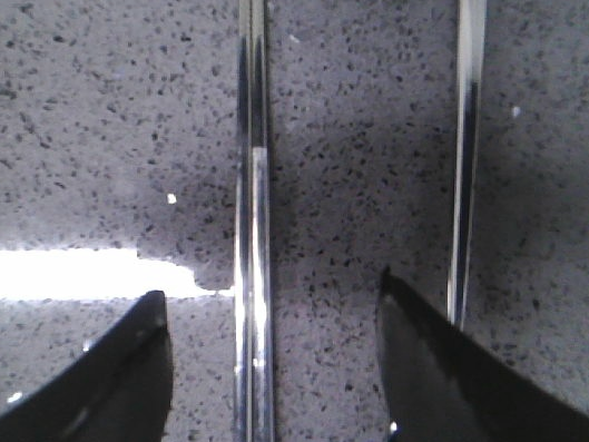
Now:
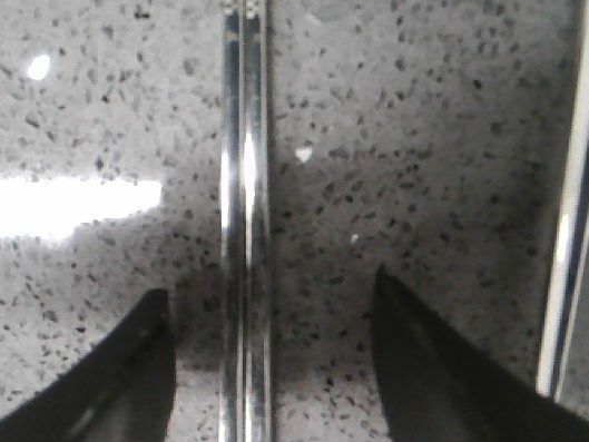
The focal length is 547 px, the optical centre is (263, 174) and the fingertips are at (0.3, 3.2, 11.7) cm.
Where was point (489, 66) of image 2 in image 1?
[405, 67]
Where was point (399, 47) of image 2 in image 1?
[348, 56]
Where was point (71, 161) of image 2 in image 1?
[136, 135]
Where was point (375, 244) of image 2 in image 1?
[340, 187]
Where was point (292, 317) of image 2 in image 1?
[285, 242]
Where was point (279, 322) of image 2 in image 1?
[276, 245]
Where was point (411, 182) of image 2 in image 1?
[361, 143]
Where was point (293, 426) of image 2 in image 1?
[287, 324]
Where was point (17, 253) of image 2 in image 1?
[95, 199]
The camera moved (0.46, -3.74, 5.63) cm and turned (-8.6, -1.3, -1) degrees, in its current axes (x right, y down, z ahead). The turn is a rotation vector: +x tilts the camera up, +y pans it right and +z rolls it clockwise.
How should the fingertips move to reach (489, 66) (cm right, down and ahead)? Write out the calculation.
Match in image 1: (405, 67)
Lens distortion: small
Corrected for the turn = (405, 67) rotated by (8.6, 1.3, 1) degrees = (427, -20)
Disparity in y = -20 - 66 = -86 px
Pixels from centre = -20 - 174 = -194 px
Depth = (focal length * move down - pixels from centre * move ahead) / disparity = (547 * (-3.74) - (-194) * 5.63) / (-86) = (-2045.78 - (-1092.22)) / (-86) = -953.56 / (-86) = 11.1 cm
Right of the camera = (x - centre x) * depth / focal length = (489 - 263) * 11.1 / 547 = 4.6 cm
Down from the camera = (y - centre y) * depth / focal length = (66 - 174) * 11.1 / 547 = -2.2 cm
Offset = (right, down, depth) - fingertips = (4.6, -2.2, 11.1) - (0.3, 3.2, 11.7) = (4.3, -5.4, -0.6) cm
Between the fingers? no
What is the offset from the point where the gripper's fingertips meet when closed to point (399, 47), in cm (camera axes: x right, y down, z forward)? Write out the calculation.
Match in image 1: (348, 56)
Lens distortion: small
Corrected for the turn = (348, 56) rotated by (8.6, 1.3, 1) degrees = (368, -32)
Disparity in y = -32 - 47 = -79 px
Pixels from centre = -32 - 174 = -206 px
Depth = (focal length * move down - pixels from centre * move ahead) / disparity = (547 * (-3.74) - (-206) * 5.63) / (-79) = (-2045.78 - (-1159.78)) / (-79) = -886 / (-79) = 11.2 cm
Right of the camera = (x - centre x) * depth / focal length = (399 - 263) * 11.2 / 547 = 2.8 cm
Down from the camera = (y - centre y) * depth / focal length = (47 - 174) * 11.2 / 547 = -2.6 cm
Offset = (right, down, depth) - fingertips = (2.8, -2.6, 11.2) - (0.3, 3.2, 11.7) = (2.5, -5.8, -0.5) cm
Between the fingers? no
